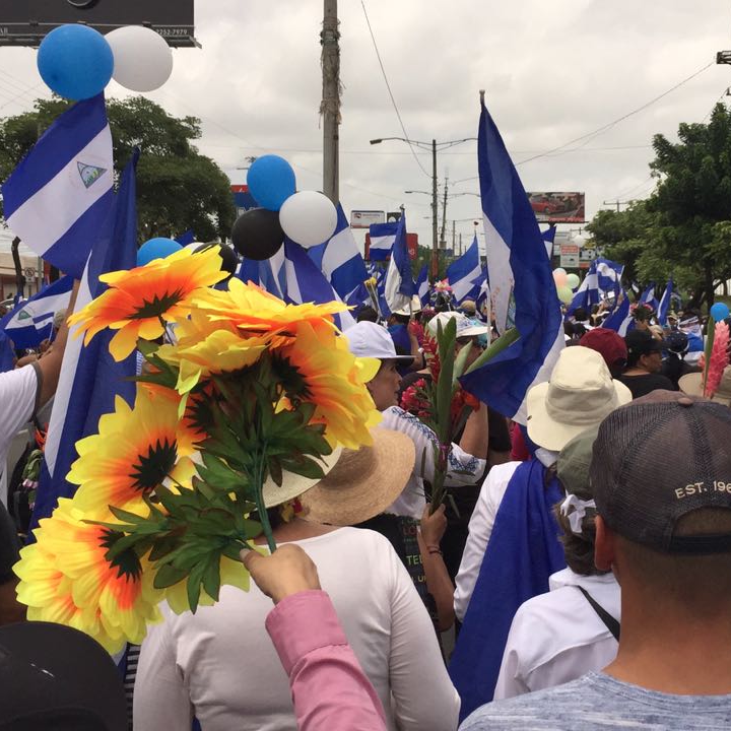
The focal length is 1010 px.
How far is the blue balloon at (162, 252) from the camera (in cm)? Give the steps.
Opposite edges: (136, 262), (183, 246)
True size ~ 31.3 cm
Apparent size = sqrt((183 - 136)**2 + (262 - 246)**2) = 50 px
Depth = focal length * true size / apparent size = 1010 * 31.3 / 50 = 632.3 cm
